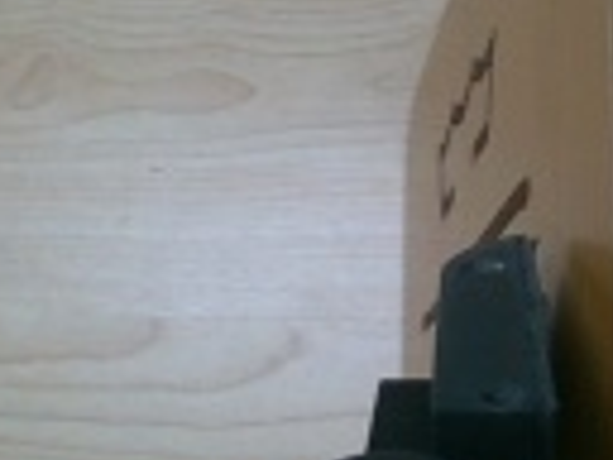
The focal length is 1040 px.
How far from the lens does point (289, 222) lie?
0.238 meters

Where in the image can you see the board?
(572,50)

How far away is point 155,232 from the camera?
250mm

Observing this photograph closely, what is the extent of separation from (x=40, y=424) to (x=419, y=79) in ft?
0.378

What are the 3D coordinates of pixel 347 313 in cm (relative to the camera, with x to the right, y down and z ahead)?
(1.0, 1.8, 22.7)

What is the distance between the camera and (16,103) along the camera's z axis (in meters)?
0.274

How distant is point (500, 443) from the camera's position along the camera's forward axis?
75 millimetres

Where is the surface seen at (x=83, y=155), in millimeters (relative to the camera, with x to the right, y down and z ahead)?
(-51, -17, 263)

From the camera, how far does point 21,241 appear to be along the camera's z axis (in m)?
0.262

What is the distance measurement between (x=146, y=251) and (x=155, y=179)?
1.7cm

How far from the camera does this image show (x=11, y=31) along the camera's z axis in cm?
28.1

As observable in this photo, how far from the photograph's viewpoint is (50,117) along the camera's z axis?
0.883ft

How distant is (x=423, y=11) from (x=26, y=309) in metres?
0.115

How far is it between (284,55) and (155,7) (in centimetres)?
3.8

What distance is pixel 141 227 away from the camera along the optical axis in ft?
0.825
